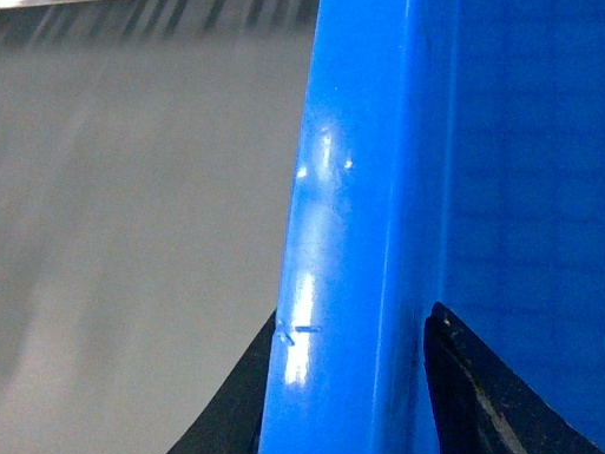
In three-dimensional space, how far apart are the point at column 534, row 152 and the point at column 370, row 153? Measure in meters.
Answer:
Approx. 0.174 m
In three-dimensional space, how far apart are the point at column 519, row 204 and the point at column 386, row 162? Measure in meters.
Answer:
Approx. 0.164 m
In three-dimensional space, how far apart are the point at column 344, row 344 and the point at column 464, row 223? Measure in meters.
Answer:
Approx. 0.164 m
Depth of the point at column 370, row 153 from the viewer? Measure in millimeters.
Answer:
Approx. 69 mm
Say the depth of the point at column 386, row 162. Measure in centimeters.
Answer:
Approx. 6.8 cm
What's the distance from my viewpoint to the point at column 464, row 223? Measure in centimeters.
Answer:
Approx. 21.4 cm
